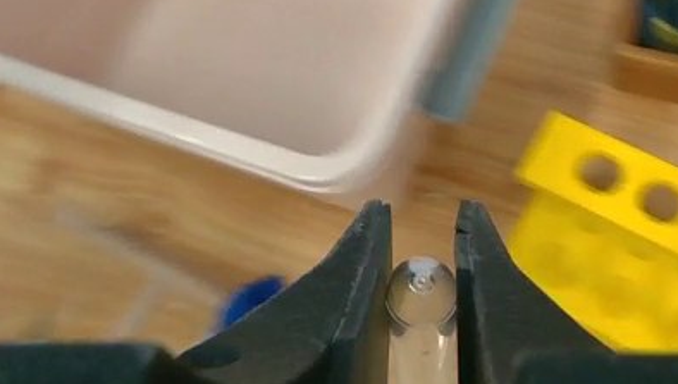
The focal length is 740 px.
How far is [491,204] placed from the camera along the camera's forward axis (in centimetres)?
44.2

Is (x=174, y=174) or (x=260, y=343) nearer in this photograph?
(x=260, y=343)

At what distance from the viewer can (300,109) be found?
0.494 metres

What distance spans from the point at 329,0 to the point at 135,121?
0.215 metres

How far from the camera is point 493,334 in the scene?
0.081m

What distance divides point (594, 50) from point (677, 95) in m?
0.063

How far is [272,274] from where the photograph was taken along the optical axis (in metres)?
0.463

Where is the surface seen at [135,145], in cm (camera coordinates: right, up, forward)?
(-13.3, 3.3, 52.1)

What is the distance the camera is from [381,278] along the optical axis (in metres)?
0.110

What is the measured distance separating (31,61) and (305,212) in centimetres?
19.9

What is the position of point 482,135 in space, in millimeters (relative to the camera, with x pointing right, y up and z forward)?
(91, 36, 457)

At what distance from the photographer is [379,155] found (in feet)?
1.034

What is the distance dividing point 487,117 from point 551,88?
0.045 m

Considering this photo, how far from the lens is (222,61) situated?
524 millimetres

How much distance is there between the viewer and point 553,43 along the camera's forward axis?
46.4cm

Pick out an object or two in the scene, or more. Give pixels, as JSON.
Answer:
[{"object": "clear uncapped tube", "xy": [422, 321]}]

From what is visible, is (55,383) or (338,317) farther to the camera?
(338,317)

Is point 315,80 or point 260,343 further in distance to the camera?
point 315,80
